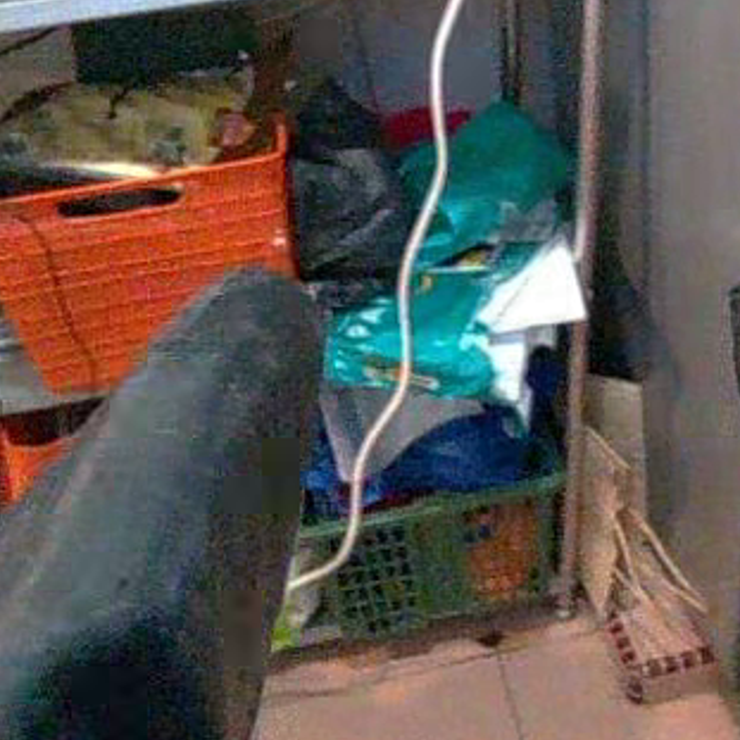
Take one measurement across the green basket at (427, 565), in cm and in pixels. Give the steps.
Actual size ≈ 27.2 cm
Edges: (322, 604), (555, 519)
Size in pixels = sqrt((555 - 322)^2 + (604 - 519)^2) = 248 px
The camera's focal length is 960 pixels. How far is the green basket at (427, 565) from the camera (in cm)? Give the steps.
Depth = focal length * actual size / size in pixels = 960 * 27.2 / 248 = 105.3 cm
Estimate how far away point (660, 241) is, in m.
0.938
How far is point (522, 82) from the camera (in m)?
1.174
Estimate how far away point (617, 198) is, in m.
1.030
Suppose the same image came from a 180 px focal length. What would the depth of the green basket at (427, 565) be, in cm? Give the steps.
Depth = focal length * actual size / size in pixels = 180 * 27.2 / 248 = 19.7 cm
